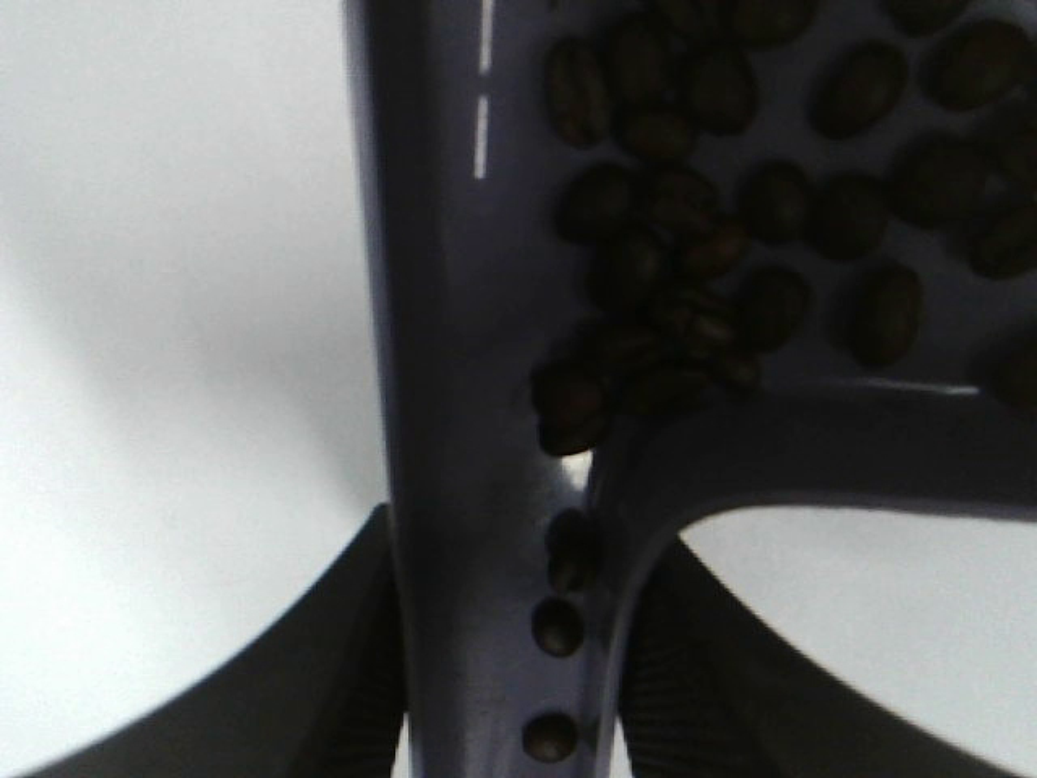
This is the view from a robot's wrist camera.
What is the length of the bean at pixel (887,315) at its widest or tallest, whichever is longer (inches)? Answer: 0.6 in
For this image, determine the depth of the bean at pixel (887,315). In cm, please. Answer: 12.1 cm
